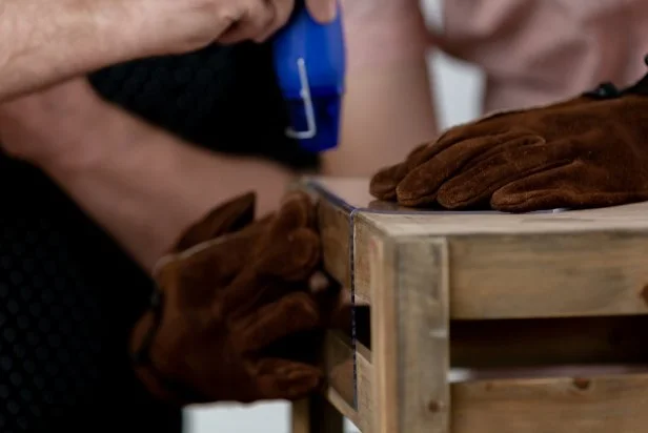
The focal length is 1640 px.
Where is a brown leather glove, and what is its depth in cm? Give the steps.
Pixel: (236, 308)
Edges: (181, 403), (301, 194)
Size in pixels = sqrt((301 - 181)**2 + (403 - 194)**2) = 241 px
Physical size ~ 19.0 cm
Distance from the camera = focal length * physical size / size in pixels = 1640 * 19.0 / 241 = 129.3 cm
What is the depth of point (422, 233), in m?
1.057
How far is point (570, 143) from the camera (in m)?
1.154
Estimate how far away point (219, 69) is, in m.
1.517
